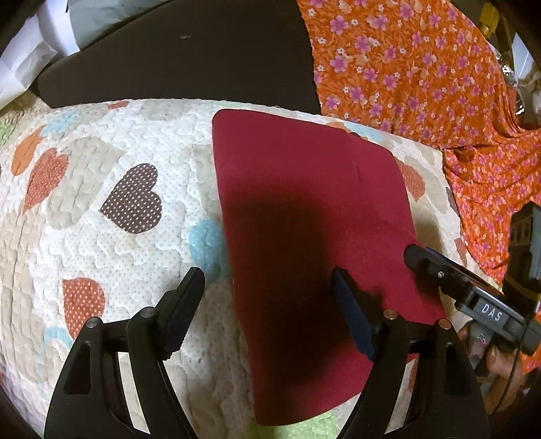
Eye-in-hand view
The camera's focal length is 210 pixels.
Check whether the distance from the camera to the point at (369, 251) exceeds 30cm.
no
Judging by depth only, is the point at (333, 345) nearer to the viewer than the black cushion at (185, 54)?
yes
For the dark red garment at (304, 216) and the point at (177, 206), which is farther from the camera?
the point at (177, 206)
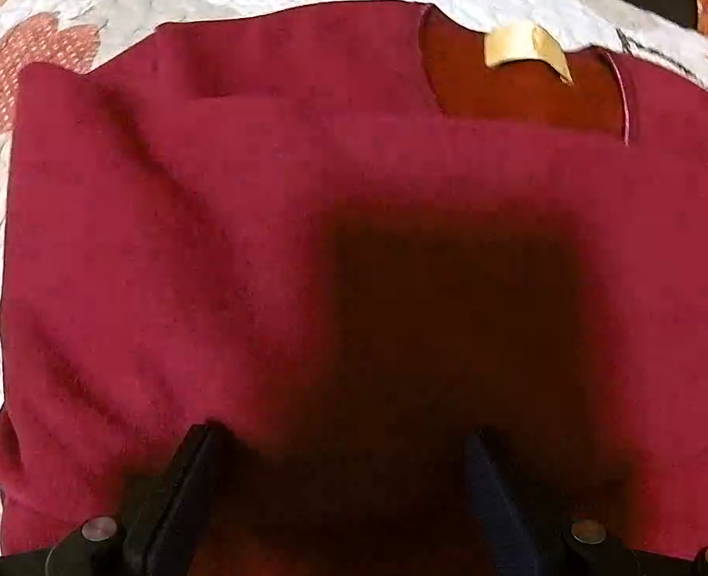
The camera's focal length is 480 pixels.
Check whether the distance from the camera to the red shirt at (207, 248) exceeds 5cm.
yes
Judging by depth only, is the point at (133, 17) nearer to the viewer than the point at (210, 250)?
no
For the point at (445, 195) and the point at (351, 570), which is farther from the camera?
the point at (445, 195)
